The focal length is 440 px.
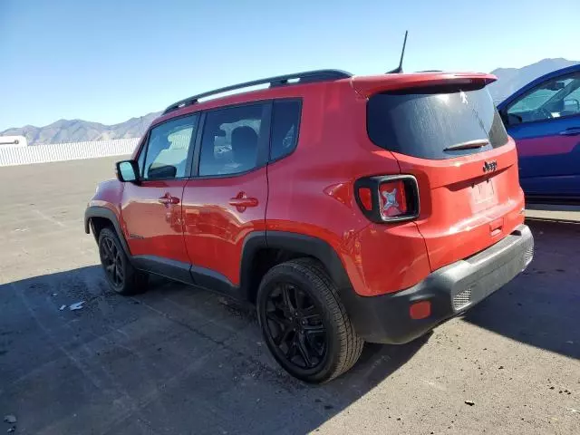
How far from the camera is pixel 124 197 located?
4.32 m

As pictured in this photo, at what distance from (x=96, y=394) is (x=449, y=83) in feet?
9.62

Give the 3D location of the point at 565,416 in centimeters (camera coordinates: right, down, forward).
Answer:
(140, 101, 222)

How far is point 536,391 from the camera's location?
8.03 feet

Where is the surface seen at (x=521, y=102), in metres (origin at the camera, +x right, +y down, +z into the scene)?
(2.78, -1.37, 5.26)

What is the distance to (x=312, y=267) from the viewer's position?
2537 millimetres

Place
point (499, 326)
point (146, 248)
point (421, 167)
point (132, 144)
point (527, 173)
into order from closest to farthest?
point (421, 167) → point (499, 326) → point (146, 248) → point (527, 173) → point (132, 144)

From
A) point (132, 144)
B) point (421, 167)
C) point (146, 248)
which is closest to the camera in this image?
point (421, 167)

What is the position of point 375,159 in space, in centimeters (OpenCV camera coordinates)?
(43, -30, 222)

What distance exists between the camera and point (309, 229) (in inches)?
95.9

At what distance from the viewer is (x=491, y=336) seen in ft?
10.1

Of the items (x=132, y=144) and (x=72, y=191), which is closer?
(x=72, y=191)

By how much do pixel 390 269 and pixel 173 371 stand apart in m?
1.75

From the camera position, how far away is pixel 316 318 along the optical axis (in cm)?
260

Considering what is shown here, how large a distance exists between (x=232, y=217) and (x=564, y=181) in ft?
12.9

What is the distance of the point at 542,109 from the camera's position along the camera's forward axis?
5.14 meters

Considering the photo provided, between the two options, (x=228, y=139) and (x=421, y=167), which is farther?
(x=228, y=139)

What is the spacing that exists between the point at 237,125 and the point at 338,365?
5.78ft

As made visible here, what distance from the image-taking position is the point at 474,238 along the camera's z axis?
8.07 feet

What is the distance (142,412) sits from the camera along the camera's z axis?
8.58 feet

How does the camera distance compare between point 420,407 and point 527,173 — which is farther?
point 527,173

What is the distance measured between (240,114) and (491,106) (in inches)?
67.3

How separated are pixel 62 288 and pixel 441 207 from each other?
14.7 ft
